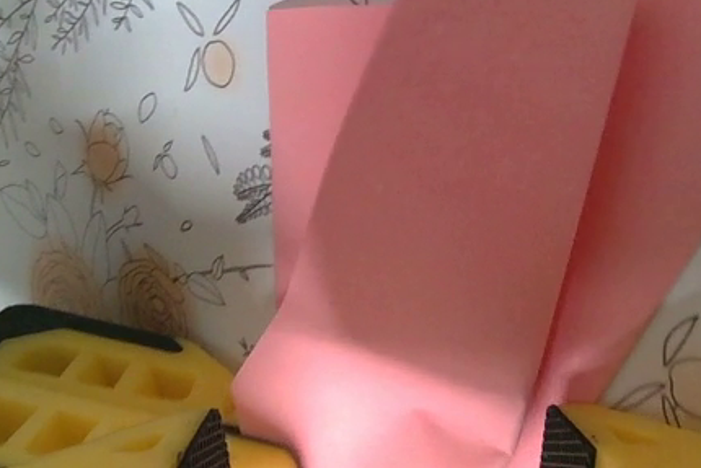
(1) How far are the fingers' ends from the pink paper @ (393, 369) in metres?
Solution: About 0.011 metres.
